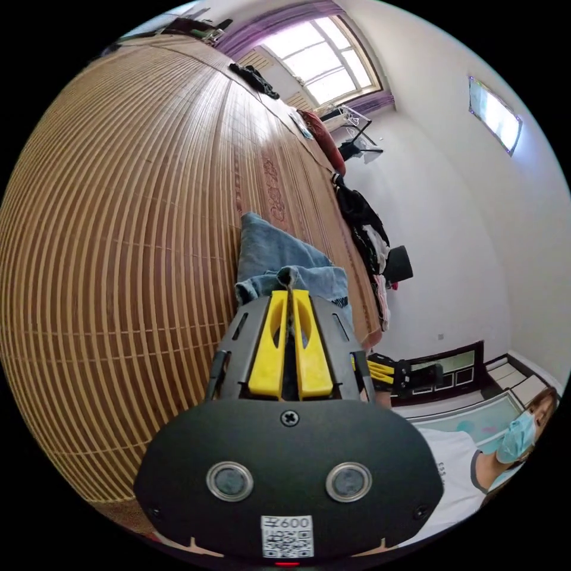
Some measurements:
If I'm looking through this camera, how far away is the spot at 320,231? 0.557 meters
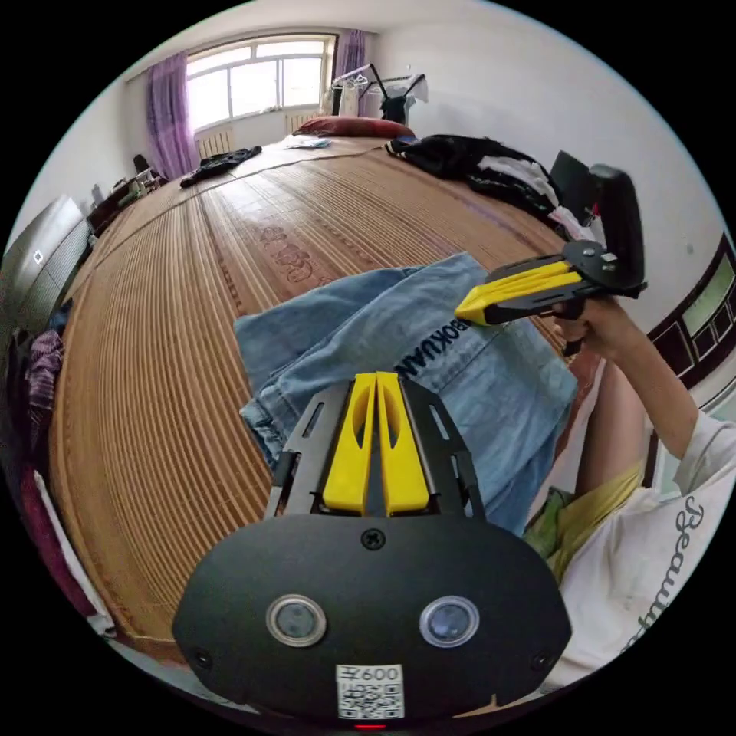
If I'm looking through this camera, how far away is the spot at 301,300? 0.221 meters
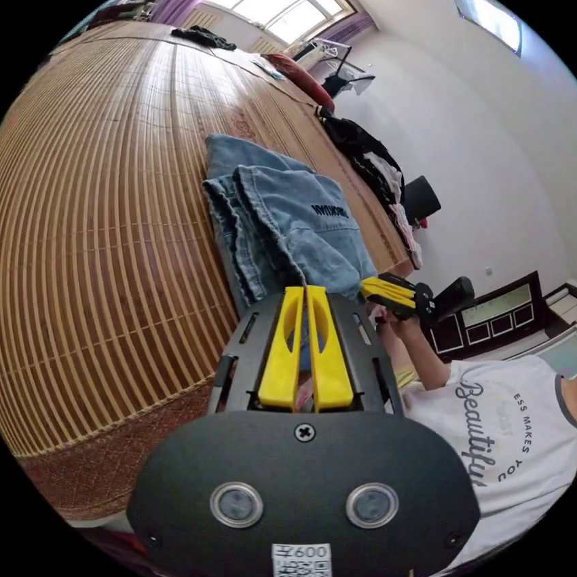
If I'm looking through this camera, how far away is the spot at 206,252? 0.212 meters
